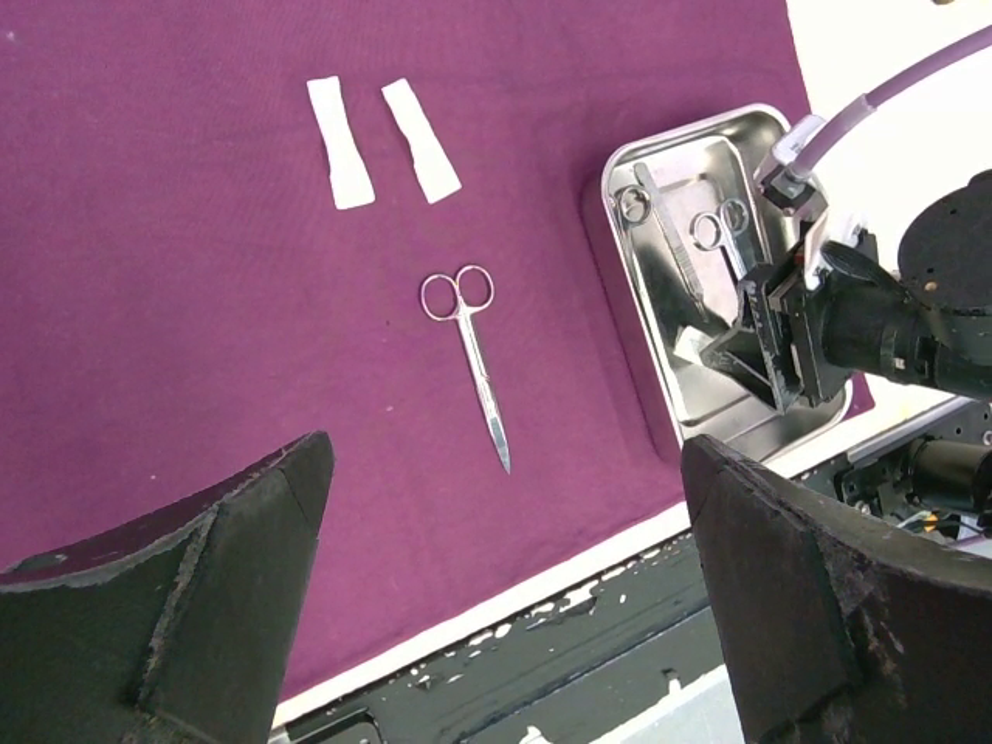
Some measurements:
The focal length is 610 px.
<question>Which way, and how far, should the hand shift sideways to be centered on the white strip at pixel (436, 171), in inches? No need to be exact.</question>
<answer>2 inches left</answer>
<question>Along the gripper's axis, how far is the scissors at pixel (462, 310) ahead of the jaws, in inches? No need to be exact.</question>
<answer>About 8 inches</answer>
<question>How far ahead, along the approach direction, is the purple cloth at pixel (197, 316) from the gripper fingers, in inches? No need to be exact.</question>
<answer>About 6 inches</answer>
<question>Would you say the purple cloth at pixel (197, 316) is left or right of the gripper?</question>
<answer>Left</answer>
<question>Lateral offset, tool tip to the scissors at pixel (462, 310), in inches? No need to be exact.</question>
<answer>1 inch left</answer>
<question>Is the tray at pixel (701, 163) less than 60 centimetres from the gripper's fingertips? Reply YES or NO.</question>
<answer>YES</answer>
